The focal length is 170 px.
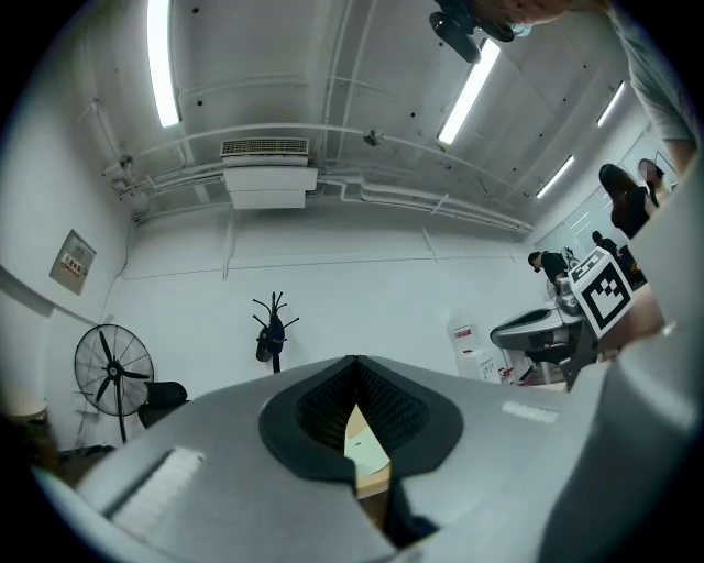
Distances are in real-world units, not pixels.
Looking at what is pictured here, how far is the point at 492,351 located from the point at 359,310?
1827 millimetres

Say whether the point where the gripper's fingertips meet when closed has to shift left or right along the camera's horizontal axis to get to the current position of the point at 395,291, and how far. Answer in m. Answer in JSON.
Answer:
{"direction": "right", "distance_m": 0.439}

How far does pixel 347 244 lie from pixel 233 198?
4.564 ft

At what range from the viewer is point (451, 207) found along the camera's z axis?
215.8 cm

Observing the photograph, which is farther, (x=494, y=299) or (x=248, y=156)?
(x=494, y=299)

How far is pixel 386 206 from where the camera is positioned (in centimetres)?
251.3

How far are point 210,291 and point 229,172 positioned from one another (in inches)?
46.24

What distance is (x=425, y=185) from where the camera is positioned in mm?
2191

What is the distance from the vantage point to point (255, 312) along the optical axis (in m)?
1.340

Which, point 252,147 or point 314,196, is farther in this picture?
point 314,196

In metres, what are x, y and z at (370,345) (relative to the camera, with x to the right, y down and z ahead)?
(0.144, 0.626, 1.433)

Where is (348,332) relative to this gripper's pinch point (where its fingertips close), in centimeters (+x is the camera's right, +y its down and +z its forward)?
(-6.4, 45.1, 134.1)

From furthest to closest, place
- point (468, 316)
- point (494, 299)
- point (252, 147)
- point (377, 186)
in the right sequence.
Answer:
point (494, 299)
point (377, 186)
point (468, 316)
point (252, 147)

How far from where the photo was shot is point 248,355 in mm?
1157

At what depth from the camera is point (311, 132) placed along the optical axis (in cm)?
143.4

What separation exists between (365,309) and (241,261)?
1.381 meters

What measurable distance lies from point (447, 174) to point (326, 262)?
2916 millimetres

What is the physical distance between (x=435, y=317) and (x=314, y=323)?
129.7 cm

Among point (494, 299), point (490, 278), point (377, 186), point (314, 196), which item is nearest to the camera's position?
point (377, 186)

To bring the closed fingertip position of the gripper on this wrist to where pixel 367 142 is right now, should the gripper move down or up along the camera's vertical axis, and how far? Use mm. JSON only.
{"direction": "up", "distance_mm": 1295}

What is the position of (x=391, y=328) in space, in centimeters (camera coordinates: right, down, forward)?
(35.9, 50.2, 155.6)

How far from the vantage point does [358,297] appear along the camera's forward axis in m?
1.639

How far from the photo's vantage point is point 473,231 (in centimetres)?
286.0

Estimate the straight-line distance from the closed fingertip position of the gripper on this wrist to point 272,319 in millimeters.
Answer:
1222

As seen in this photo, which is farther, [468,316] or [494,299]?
[494,299]

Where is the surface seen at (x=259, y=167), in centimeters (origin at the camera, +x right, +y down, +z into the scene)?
(-91.3, -105.1, 129.1)

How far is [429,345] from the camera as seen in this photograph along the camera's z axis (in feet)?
5.077
